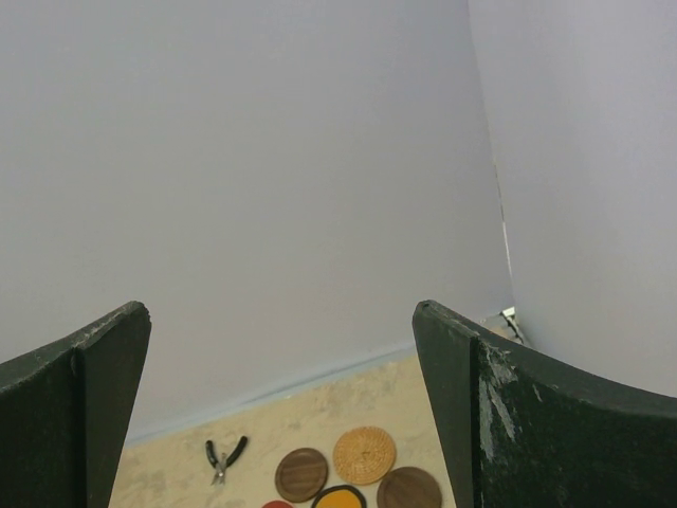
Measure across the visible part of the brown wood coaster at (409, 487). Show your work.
Physical size ≈ 8.3 cm
Opposite edges: (379, 487), (438, 487)
Size in pixels = 438 − 379 = 59 px
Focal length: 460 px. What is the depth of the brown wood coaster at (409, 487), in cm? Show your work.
Distance from the camera = focal length × physical size / size in pixels = 460 × 8.3 / 59 = 64.7 cm
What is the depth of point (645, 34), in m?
0.32
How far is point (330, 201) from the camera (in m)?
0.71
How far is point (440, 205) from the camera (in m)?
0.72
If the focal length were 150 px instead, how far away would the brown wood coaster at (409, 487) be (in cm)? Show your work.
Distance from the camera = focal length × physical size / size in pixels = 150 × 8.3 / 59 = 21.1 cm
